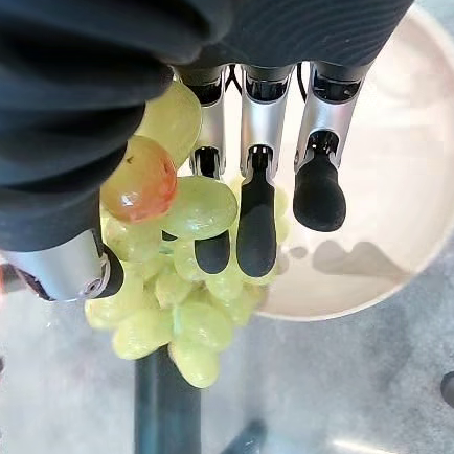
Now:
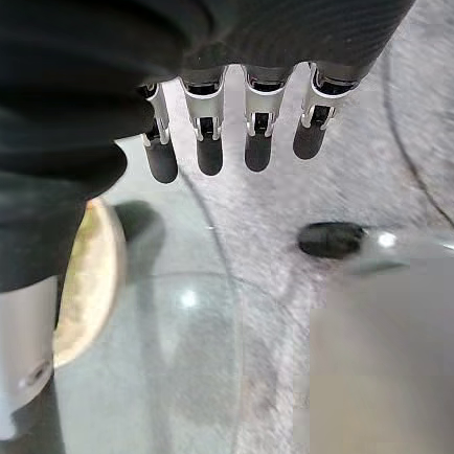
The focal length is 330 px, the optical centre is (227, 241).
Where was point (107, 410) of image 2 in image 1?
hidden
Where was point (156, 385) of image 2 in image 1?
[262, 324]
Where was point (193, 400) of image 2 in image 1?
[300, 349]
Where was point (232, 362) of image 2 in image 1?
[358, 323]
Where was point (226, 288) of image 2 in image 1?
hidden
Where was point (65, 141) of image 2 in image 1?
on the gripper
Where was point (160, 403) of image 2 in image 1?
[263, 342]
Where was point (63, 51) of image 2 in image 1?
on the gripper
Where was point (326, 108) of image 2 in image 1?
on the gripper
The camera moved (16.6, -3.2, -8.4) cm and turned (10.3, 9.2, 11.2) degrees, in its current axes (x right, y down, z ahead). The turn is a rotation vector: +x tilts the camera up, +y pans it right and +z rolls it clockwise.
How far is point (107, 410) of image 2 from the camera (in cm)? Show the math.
In image 1: hidden, so can't triangulate
Estimated depth: about 76.6 cm
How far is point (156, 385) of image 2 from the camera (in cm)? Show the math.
In image 1: (262, 324)
Lens distortion: small
With the camera's turn undone = (262, 324) rotated by (-10.3, -9.2, -11.2) degrees = (232, 386)
Shift in x = 232 - 156 = 76 px
Pixels from centre = 232 - 227 = 5 px
Depth = (focal length * move right - pixels from centre * move ahead) / shift = (330 * 16.6 - 5 * (-8.4)) / 76 = (5478 - (-42)) / 76 = 5520 / 76 = 72.6 cm
